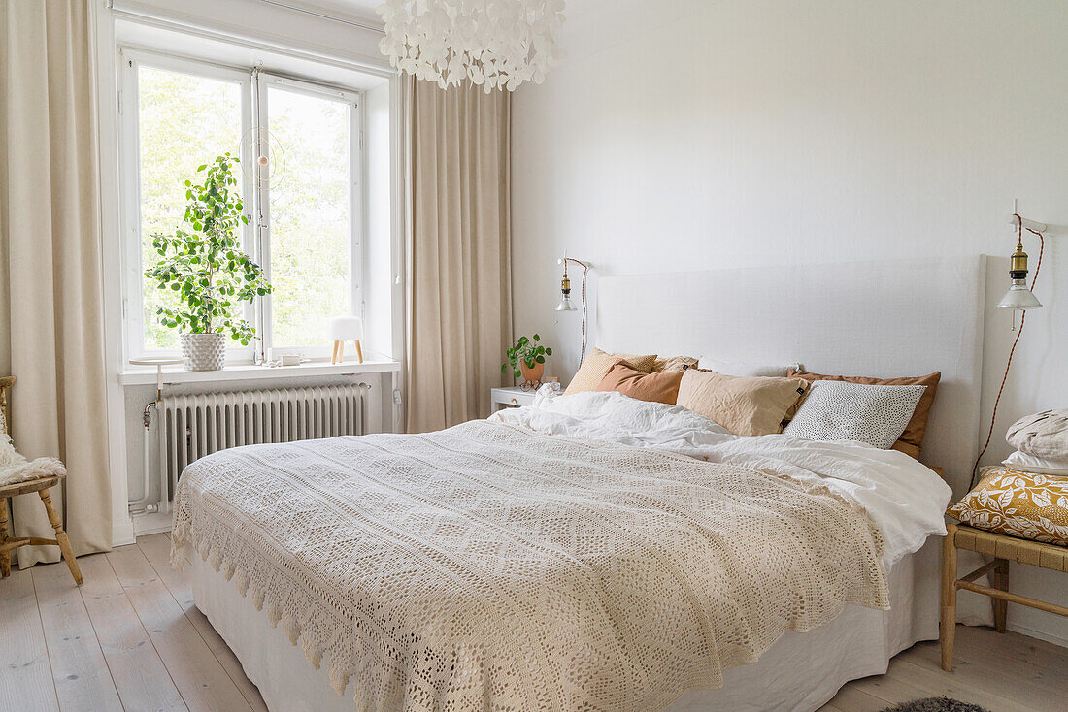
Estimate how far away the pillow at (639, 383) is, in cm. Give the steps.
Edge pixels: (602, 378), (678, 391)
Physical size ~ 34.1 cm
Size in pixels = sqrt((678 - 602)**2 + (391 - 378)**2) = 77 px
Focal length ~ 700 px
Depth = focal length * physical size / size in pixels = 700 * 34.1 / 77 = 310.0 cm
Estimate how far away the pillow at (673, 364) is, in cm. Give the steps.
Edge pixels: (654, 365), (698, 362)
Physical size ~ 21.2 cm
Size in pixels = sqrt((698 - 654)**2 + (365 - 362)**2) = 44 px
Depth = focal length * physical size / size in pixels = 700 * 21.2 / 44 = 337.3 cm
